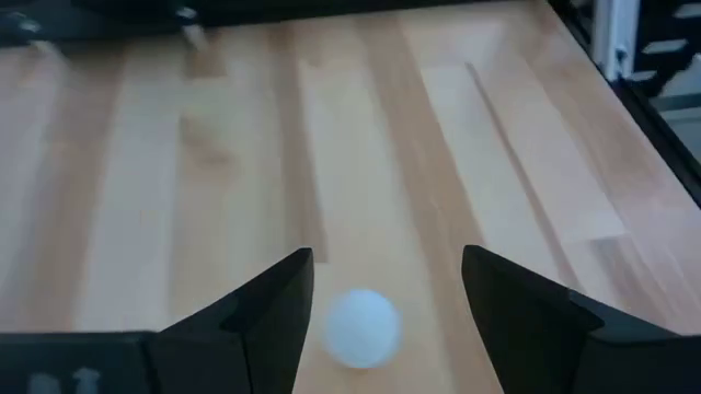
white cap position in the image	363,326
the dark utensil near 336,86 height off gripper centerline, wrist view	Not visible.
